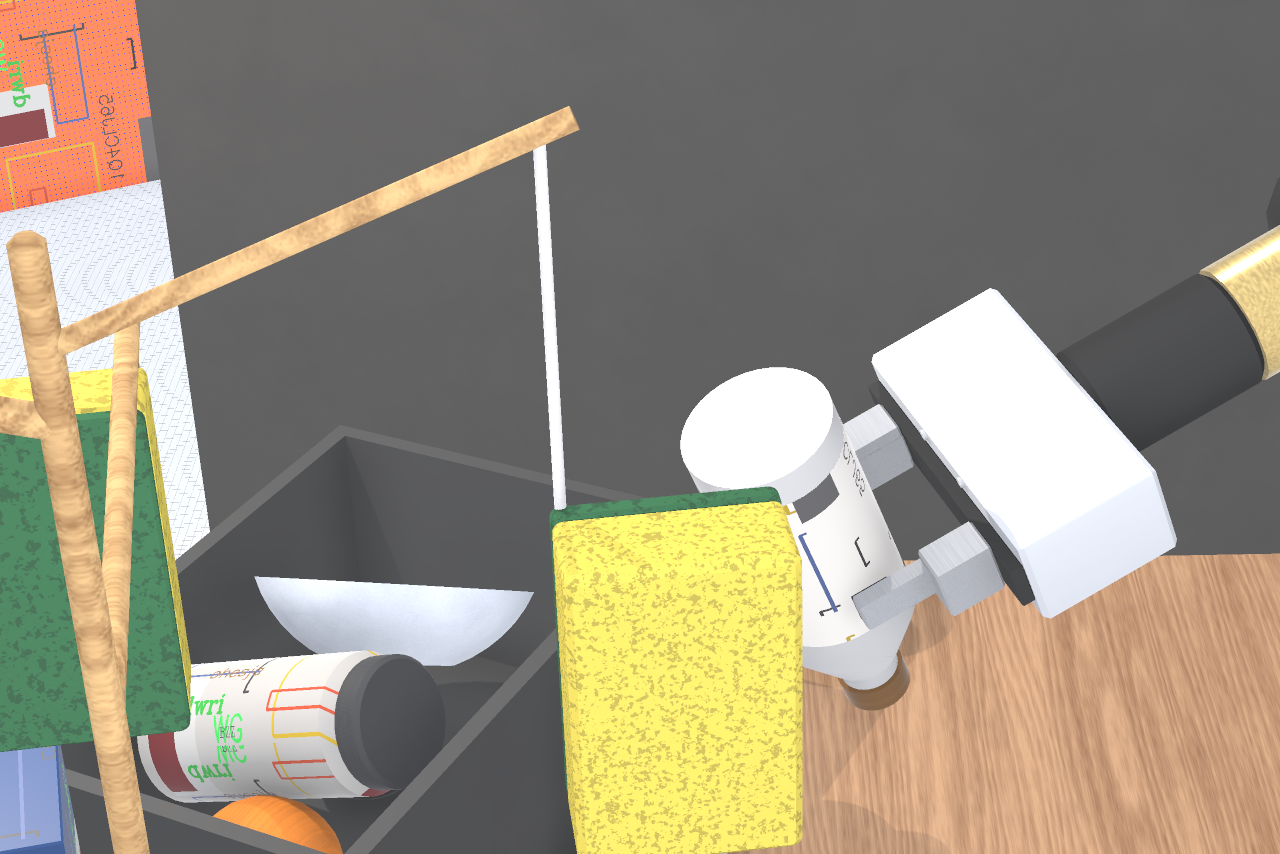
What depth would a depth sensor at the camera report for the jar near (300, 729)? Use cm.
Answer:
105.7 cm
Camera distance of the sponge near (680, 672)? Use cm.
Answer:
57.3 cm
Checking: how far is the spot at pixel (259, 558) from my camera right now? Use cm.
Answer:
120.9 cm
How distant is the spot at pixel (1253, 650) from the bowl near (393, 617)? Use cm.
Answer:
46.0 cm
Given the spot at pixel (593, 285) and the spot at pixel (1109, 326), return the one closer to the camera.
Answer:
the spot at pixel (1109, 326)
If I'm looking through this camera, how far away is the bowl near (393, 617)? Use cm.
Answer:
111.0 cm
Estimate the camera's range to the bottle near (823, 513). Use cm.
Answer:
97.0 cm
